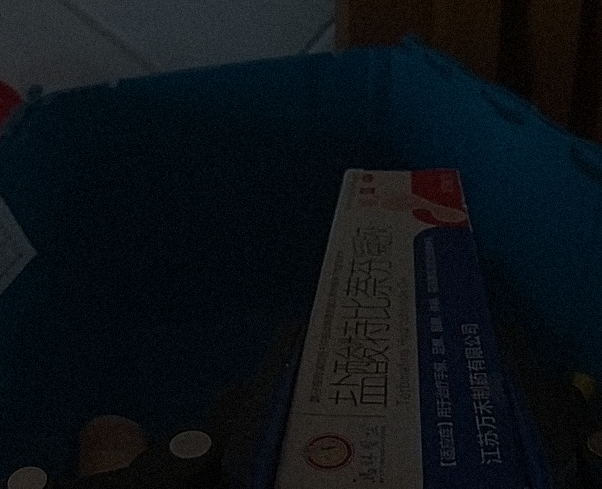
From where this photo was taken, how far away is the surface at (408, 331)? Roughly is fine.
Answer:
Approximately 11 cm
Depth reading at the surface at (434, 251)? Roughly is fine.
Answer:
Approximately 13 cm
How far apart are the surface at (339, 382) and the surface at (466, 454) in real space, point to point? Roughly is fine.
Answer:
Approximately 3 cm
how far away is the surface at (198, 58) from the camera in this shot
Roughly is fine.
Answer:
Approximately 60 cm
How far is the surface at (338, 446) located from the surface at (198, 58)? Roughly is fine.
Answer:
Approximately 58 cm
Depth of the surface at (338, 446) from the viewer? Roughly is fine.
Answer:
Approximately 9 cm
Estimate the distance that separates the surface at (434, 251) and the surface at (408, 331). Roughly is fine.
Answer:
Approximately 3 cm
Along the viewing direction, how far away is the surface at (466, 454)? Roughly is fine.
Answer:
Approximately 8 cm
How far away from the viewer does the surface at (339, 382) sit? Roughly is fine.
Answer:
Approximately 10 cm
